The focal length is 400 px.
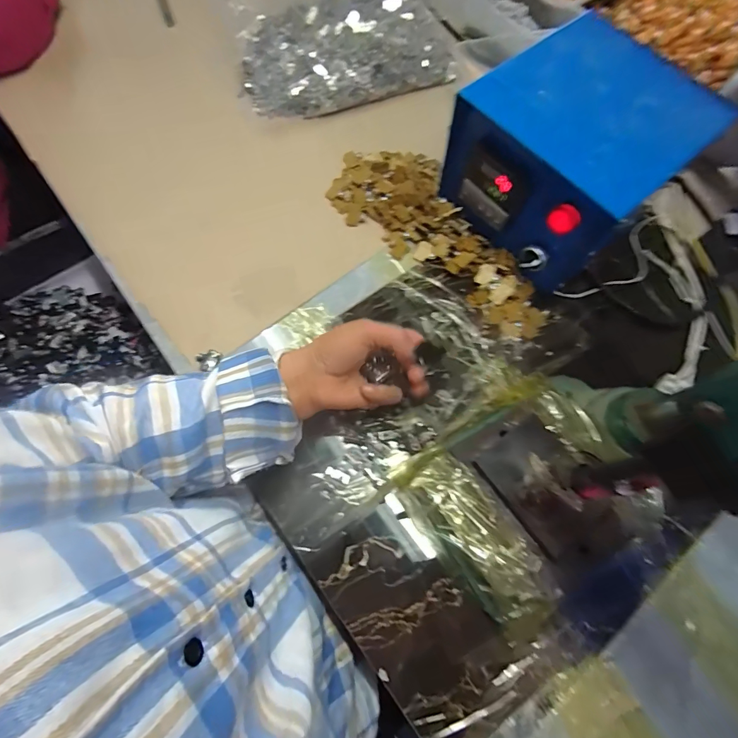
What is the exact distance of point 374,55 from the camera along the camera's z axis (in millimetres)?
528

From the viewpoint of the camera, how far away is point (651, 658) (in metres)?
0.342

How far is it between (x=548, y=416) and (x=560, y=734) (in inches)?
10.00

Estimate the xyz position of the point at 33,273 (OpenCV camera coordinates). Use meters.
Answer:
(-0.522, -0.148, 0.606)

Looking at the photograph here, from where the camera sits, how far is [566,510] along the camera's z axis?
1.109ft

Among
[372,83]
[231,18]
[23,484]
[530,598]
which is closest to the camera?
[23,484]

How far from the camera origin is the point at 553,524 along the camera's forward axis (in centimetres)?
33.5

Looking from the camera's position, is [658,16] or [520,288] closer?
[520,288]

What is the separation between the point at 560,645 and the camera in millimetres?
345

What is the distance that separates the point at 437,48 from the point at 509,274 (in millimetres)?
357

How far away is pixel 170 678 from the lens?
0.168 m

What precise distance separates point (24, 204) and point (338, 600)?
785 millimetres

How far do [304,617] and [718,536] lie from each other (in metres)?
0.402

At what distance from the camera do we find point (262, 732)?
0.207m

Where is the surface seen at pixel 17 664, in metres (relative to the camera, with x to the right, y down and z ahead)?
(-0.123, 0.103, 0.135)

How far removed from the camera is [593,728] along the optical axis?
0.320m

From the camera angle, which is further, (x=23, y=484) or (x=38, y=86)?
(x=38, y=86)

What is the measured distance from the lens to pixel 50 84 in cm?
55.4

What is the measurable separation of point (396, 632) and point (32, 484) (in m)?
0.294

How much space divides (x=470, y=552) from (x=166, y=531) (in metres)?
0.234

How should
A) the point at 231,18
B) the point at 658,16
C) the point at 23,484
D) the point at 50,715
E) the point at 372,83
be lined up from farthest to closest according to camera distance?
the point at 658,16 > the point at 372,83 > the point at 231,18 > the point at 23,484 > the point at 50,715

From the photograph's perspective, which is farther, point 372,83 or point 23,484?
point 372,83

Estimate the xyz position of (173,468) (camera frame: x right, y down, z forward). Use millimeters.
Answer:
(-150, 76, 300)
